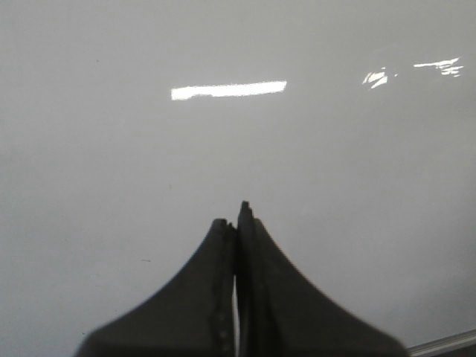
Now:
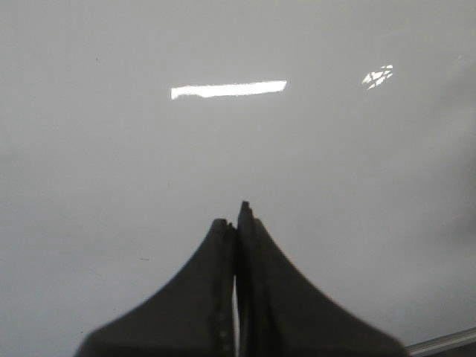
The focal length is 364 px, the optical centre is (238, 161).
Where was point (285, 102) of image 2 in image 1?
[286, 102]
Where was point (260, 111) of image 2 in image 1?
[260, 112]
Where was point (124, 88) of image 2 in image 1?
[124, 89]
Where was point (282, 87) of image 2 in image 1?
[282, 87]
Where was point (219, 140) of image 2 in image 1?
[219, 140]
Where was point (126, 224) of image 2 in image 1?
[126, 225]
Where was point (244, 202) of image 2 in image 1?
[244, 202]
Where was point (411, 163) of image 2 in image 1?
[412, 164]
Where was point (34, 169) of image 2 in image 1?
[34, 170]
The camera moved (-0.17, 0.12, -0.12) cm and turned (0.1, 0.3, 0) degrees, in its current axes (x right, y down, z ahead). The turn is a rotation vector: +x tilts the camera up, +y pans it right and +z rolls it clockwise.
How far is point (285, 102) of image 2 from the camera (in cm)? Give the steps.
In image 1: (286, 102)
Lens distortion: small
Without the rotation = (286, 102) rotated by (-0.1, -0.3, 0) degrees = (284, 103)
Parallax in x = 284 - 285 = -1 px, too small to triangulate
Depth ~ 35.5 cm
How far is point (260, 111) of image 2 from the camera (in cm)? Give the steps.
In image 1: (260, 112)
Lens distortion: small
Without the rotation = (260, 112) rotated by (-0.1, -0.3, 0) degrees = (258, 113)
Parallax in x = 258 - 260 = -2 px, too small to triangulate
Depth ~ 35.1 cm
